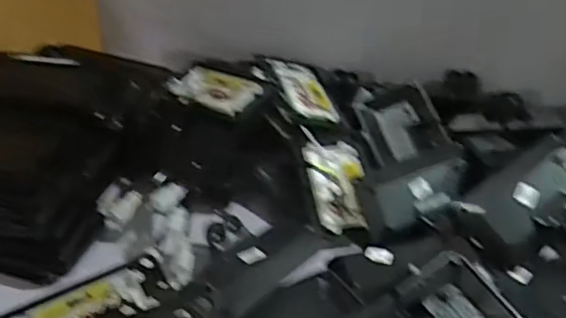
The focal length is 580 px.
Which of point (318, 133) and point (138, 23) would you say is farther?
point (138, 23)

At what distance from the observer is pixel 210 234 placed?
22.98 inches

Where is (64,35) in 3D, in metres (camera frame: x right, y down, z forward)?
(-0.327, -0.185, 0.873)

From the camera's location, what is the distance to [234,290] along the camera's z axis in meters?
0.56

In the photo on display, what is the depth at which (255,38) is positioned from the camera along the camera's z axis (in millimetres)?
1094

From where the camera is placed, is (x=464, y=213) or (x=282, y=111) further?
(x=282, y=111)

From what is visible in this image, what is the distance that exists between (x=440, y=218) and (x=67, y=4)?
64.3cm

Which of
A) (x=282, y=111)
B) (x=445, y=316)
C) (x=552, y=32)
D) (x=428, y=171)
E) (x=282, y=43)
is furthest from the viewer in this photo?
(x=282, y=43)

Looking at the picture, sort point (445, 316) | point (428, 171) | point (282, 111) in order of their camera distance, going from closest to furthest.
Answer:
point (445, 316) < point (428, 171) < point (282, 111)

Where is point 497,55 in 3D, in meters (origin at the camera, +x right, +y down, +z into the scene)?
(0.350, -0.169, 0.951)

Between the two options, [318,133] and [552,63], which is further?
[552,63]

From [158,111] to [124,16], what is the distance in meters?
0.31

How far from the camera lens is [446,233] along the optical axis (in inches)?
23.78

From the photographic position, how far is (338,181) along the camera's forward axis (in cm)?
67.9

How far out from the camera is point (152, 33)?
942 millimetres

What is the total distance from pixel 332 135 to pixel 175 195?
0.731 ft

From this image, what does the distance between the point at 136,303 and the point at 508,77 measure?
0.71 meters

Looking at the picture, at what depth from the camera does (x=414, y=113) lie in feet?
2.48

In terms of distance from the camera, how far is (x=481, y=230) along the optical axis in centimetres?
59.6

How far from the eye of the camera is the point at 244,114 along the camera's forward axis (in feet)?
2.39

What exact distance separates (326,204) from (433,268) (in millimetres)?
171

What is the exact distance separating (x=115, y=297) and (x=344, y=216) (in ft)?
0.88

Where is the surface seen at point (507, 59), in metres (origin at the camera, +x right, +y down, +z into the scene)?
(0.363, -0.161, 0.942)
